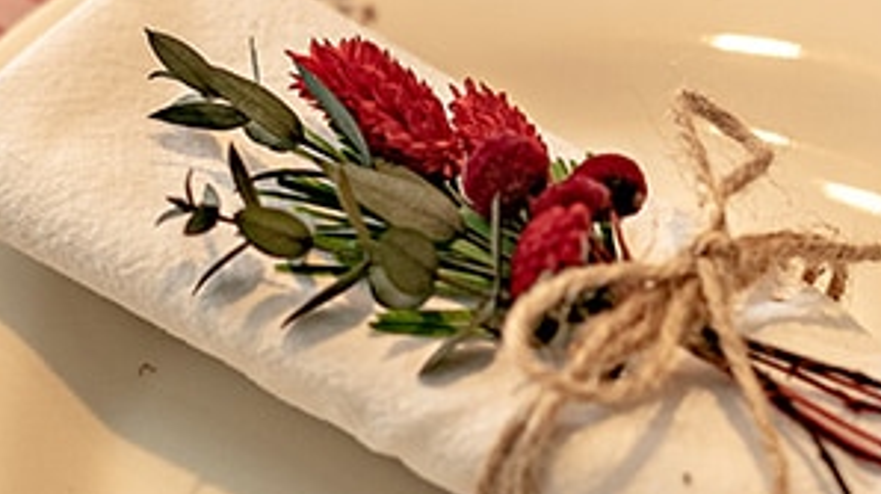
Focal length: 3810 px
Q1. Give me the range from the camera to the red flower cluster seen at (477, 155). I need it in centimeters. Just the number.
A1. 53.8

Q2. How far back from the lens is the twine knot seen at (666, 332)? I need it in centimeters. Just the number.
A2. 52.0

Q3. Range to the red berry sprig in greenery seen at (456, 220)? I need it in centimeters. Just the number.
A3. 54.1

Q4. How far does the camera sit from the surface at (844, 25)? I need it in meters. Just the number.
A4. 0.603

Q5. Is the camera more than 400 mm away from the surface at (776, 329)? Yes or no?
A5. yes

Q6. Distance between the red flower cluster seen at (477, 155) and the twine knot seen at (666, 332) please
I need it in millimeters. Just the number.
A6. 41

